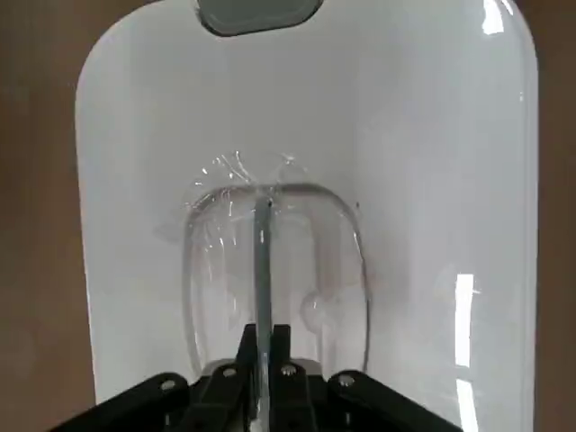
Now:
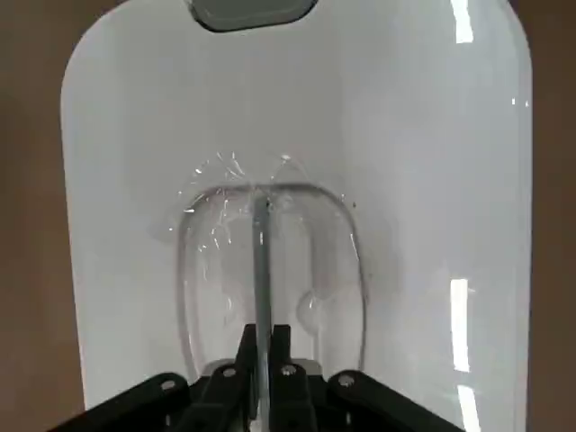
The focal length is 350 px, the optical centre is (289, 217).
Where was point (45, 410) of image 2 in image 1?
[85, 355]
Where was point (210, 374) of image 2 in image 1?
on the gripper
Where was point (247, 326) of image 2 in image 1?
on the gripper
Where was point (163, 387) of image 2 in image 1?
on the gripper
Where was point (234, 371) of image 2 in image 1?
on the gripper
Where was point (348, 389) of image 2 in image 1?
on the gripper
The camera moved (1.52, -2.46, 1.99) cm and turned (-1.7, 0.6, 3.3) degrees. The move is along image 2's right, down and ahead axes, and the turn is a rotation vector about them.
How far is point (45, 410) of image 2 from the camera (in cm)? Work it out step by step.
In image 1: (85, 355)
Lens distortion: small
Without the rotation = (85, 355) rotated by (1.7, -0.6, -3.3) degrees = (90, 355)
Parallax in y = 355 - 410 = -55 px
Pixels from centre = 355 - 217 = 138 px
Depth = (focal length × move down - pixels from centre × move ahead) / parallax = (350 × (-2.46) - 138 × 1.99) / (-55) = (-861 - 274.62) / (-55) = -1135.62 / (-55) = 20.6 cm
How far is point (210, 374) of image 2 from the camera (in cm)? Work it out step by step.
In image 1: it moves with the camera, so can't triangulate
Estimated depth ≈ 11.0 cm
